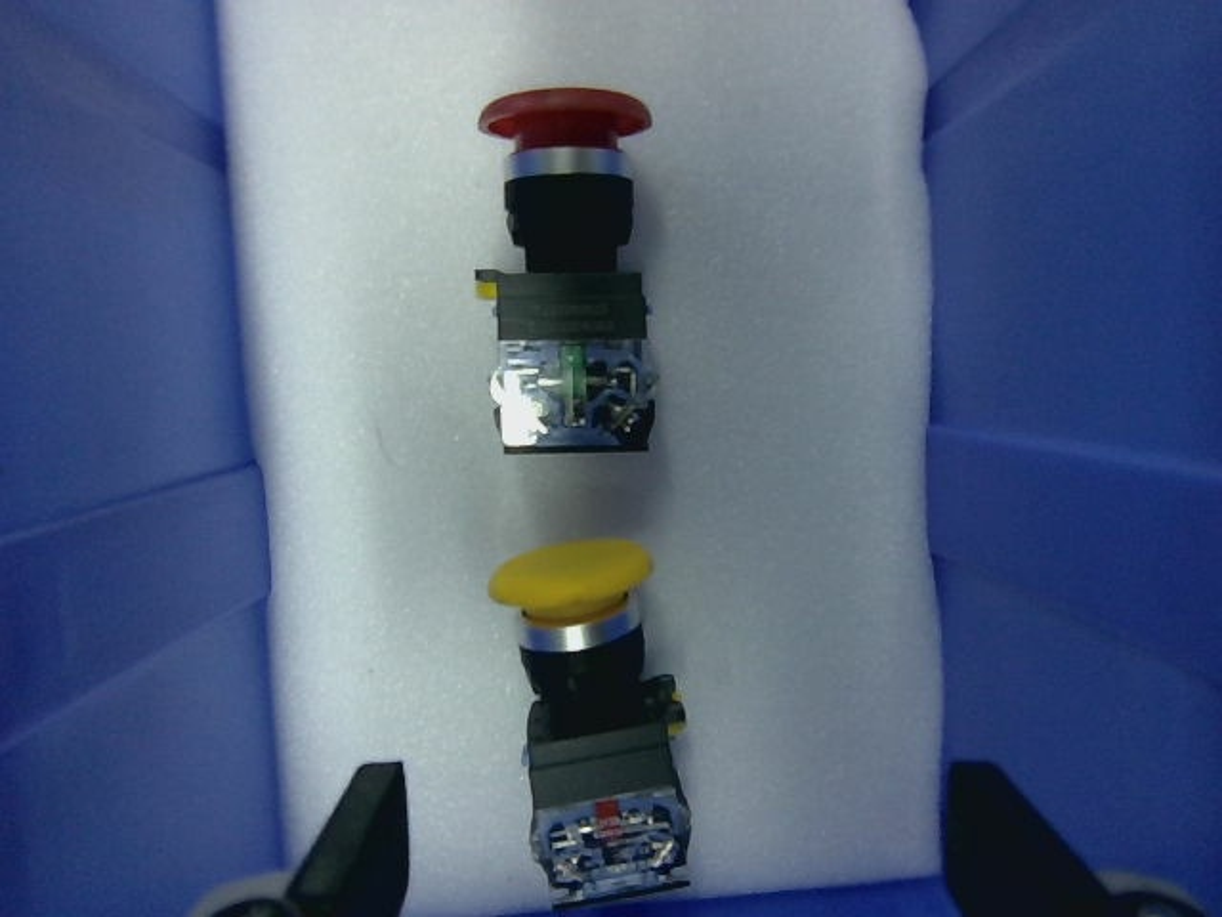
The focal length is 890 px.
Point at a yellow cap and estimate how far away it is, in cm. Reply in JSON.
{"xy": [566, 583], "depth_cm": 19.8}
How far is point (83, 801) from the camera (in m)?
0.15
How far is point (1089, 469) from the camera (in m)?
0.15
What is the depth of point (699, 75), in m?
0.22
